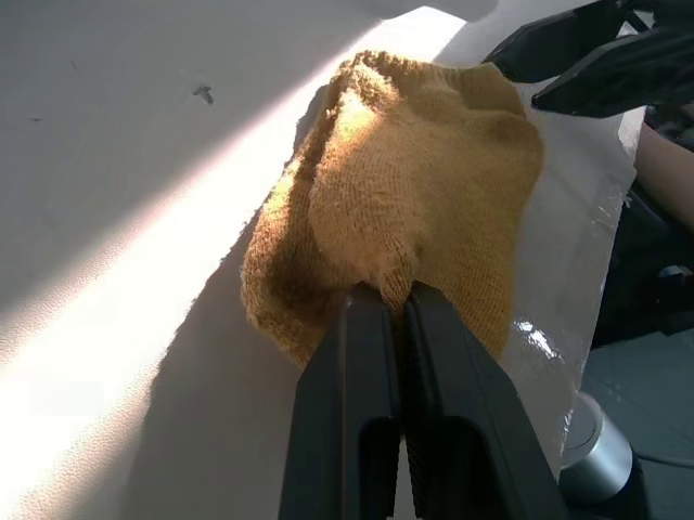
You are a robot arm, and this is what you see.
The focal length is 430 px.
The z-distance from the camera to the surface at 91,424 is 0.092 meters.
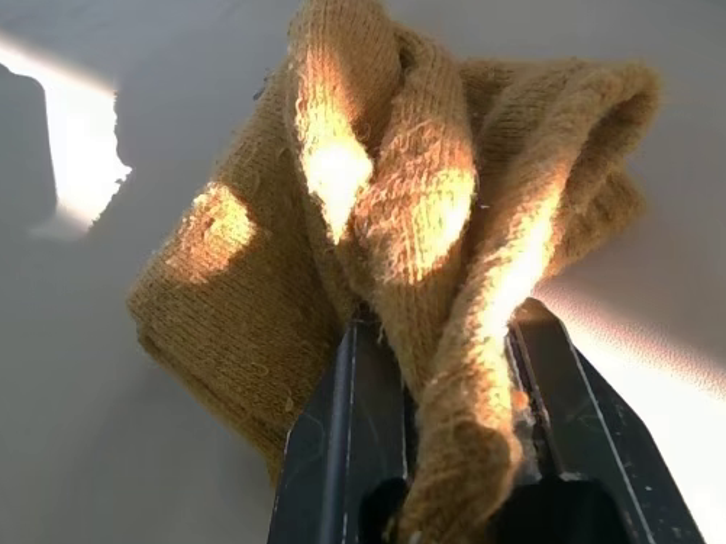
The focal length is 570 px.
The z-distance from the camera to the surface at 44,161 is 0.156 meters.
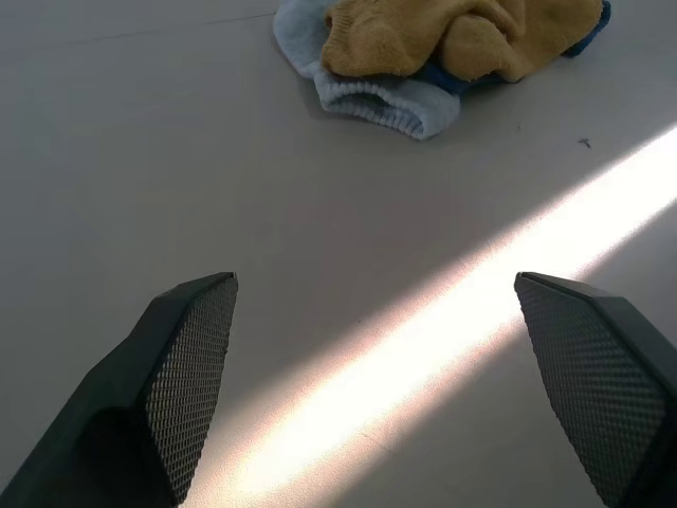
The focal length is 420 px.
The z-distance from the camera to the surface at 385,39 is 0.223 meters.
